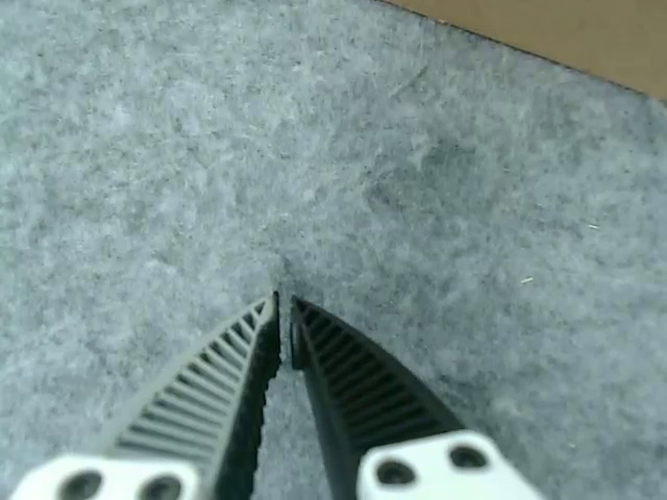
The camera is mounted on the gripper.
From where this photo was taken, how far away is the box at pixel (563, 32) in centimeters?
Maybe 18.7 centimetres.

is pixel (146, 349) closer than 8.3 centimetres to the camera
No.

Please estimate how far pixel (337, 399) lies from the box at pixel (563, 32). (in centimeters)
The distance is about 17.4 centimetres.

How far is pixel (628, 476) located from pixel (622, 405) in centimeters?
approx 2.4 centimetres

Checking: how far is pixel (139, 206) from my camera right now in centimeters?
18.6 centimetres or so.

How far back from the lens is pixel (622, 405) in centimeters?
Approximately 16.8 centimetres.

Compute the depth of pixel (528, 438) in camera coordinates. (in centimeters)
Pixel (528, 438) sits about 16.3 centimetres away.

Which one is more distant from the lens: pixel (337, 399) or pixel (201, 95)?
Pixel (201, 95), by depth.

